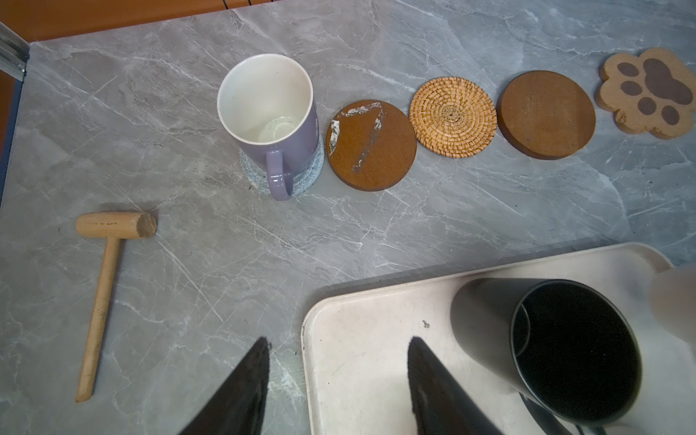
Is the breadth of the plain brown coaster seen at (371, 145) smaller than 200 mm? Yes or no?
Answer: yes
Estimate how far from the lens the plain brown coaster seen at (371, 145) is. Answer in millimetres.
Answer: 291 mm
